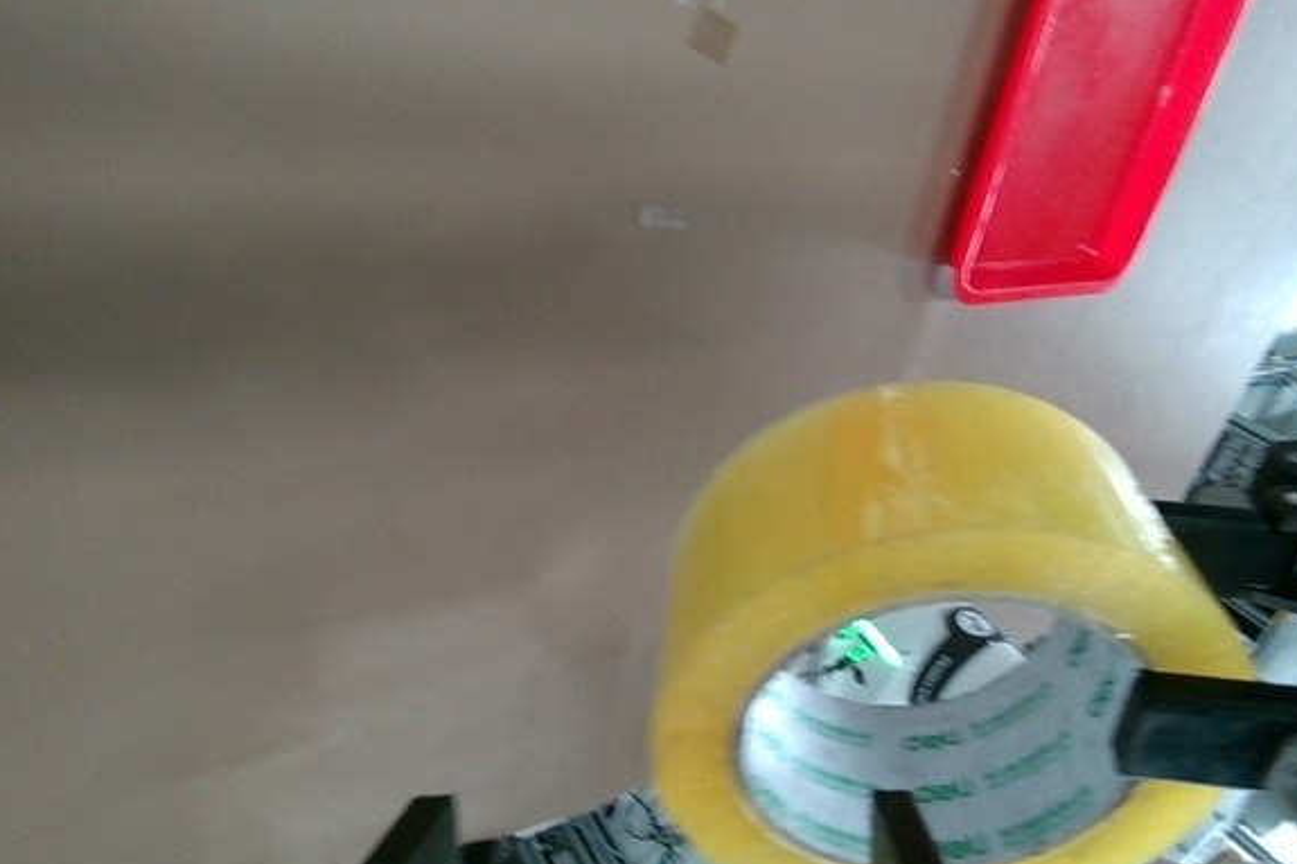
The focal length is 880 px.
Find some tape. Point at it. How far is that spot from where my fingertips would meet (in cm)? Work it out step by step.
Where the fingertips would meet: pixel (667, 823), depth ≈ 16.4 cm
Tape: pixel (898, 522), depth ≈ 20.1 cm
Forward = object depth - fingertip depth = 20.1 - 16.4 = 3.7 cm
Right of the fingertips ≈ 5.1 cm
Down from the fingertips ≈ -5.5 cm
Total distance = √(forward² + right² + down²) = √(3.7² + 5.1² + (-5.5)²) = 8.4 cm
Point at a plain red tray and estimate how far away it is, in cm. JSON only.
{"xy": [1128, 30], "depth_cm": 74.6}
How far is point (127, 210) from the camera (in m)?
0.413
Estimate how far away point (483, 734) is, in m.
0.775
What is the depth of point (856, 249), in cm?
70.7
